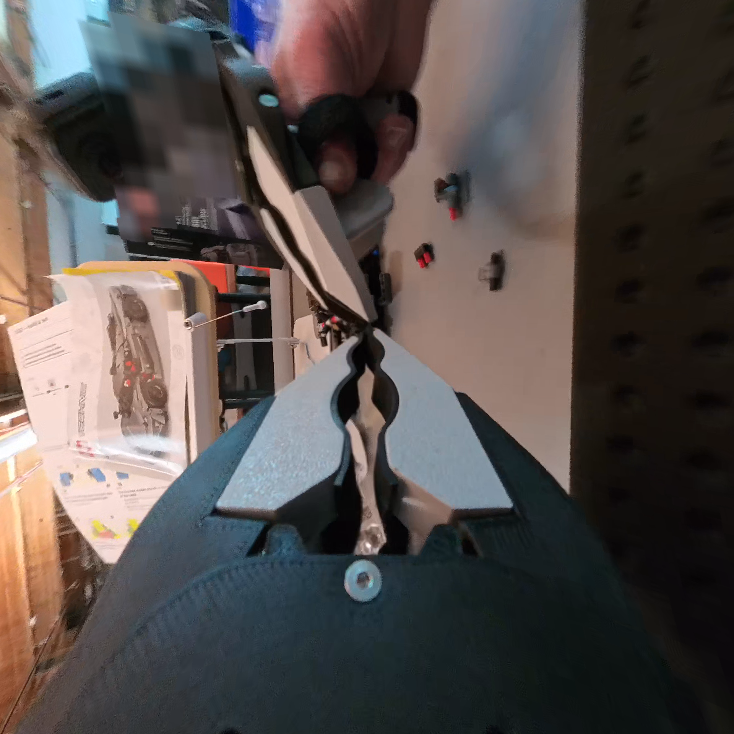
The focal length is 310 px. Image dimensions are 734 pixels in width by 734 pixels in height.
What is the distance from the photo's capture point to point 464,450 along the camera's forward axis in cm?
7.6

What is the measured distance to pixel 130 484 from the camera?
45.7 cm

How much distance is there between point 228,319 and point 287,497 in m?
1.487

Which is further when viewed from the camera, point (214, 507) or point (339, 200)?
point (339, 200)

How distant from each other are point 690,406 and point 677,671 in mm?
105

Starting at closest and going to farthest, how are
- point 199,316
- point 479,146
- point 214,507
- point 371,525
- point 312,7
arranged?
point 214,507
point 312,7
point 479,146
point 371,525
point 199,316

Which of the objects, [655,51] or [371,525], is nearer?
[655,51]

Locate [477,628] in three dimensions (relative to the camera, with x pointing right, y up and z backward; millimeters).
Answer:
(16, -37, -44)

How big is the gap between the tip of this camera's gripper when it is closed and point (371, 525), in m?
0.271

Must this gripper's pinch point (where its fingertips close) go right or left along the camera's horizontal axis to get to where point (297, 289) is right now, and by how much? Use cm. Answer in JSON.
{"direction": "left", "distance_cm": 12.6}

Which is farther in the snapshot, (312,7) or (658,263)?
(312,7)

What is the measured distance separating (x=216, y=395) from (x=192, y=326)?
0.096 meters

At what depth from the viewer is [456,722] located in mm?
37

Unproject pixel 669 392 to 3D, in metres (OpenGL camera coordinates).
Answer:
(0.116, -0.010, -0.118)

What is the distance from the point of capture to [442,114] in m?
0.240

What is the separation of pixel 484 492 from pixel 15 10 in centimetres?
825.8

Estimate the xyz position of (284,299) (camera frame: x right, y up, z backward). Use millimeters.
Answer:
(-173, 140, -644)

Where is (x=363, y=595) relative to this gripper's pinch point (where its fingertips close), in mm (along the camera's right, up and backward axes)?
(-1, -54, 100)

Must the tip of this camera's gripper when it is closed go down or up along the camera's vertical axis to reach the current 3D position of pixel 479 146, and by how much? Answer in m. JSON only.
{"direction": "up", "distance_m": 0.136}

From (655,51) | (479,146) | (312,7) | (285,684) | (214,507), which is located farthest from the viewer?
(479,146)

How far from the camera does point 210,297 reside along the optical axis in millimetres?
383

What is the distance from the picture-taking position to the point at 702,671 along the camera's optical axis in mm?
114

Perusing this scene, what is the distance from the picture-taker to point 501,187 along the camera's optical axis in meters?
0.199

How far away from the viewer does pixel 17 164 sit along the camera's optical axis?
4733 mm

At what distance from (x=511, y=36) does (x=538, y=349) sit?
192 mm

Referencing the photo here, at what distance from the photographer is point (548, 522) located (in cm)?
6.1

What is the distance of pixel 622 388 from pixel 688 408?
0.021m
